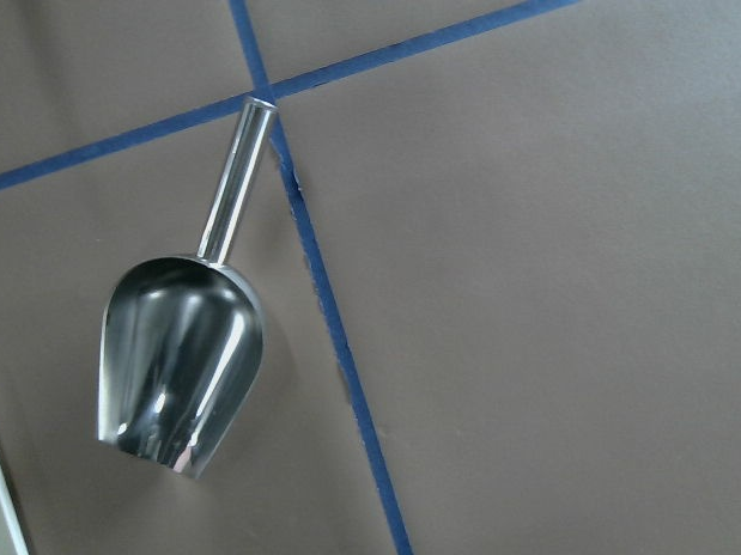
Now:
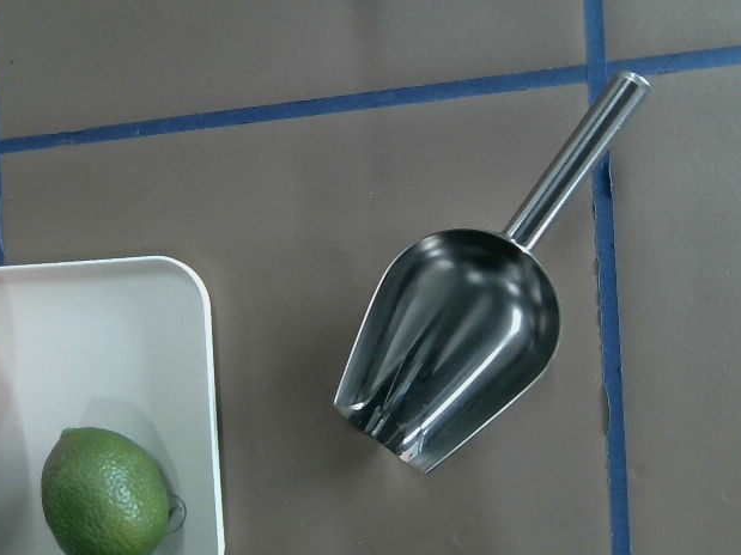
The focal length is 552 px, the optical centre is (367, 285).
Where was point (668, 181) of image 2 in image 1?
[345, 175]
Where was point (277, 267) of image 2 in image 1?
[29, 327]
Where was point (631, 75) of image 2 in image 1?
[254, 101]
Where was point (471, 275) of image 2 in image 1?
[186, 293]
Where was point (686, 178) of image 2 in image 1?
[359, 170]
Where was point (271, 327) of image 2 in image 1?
[37, 384]
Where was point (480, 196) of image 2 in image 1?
[194, 222]
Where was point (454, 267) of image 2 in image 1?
[167, 290]
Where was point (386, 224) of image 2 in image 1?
[118, 265]
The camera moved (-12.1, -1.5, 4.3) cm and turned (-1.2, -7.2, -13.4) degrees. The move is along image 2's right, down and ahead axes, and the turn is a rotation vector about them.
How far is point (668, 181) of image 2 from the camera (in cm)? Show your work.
Match in image 1: (345, 175)
Lens distortion: small
Corrected for the turn = (345, 175) rotated by (1.2, 7.2, 13.4) degrees = (442, 168)
Disparity in x = 442 - 668 = -226 px
Pixels from centre = 442 - 367 = 75 px
Depth = (focal length * move right - pixels from centre * move ahead) / disparity = (552 * (-12.1) - 75 * 4.3) / (-226) = (-6679.2 - 322.5) / (-226) = -7001.7 / (-226) = 31.0 cm
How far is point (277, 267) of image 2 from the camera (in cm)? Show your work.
Match in image 1: (29, 327)
Lens distortion: small
Corrected for the turn = (29, 327) rotated by (1.2, 7.2, 13.4) degrees = (118, 247)
Disparity in x = 118 - 277 = -159 px
Pixels from centre = 118 - 367 = -249 px
Depth = (focal length * move right - pixels from centre * move ahead) / disparity = (552 * (-12.1) - (-249) * 4.3) / (-159) = (-6679.2 - (-1070.7)) / (-159) = -5608.5 / (-159) = 35.3 cm
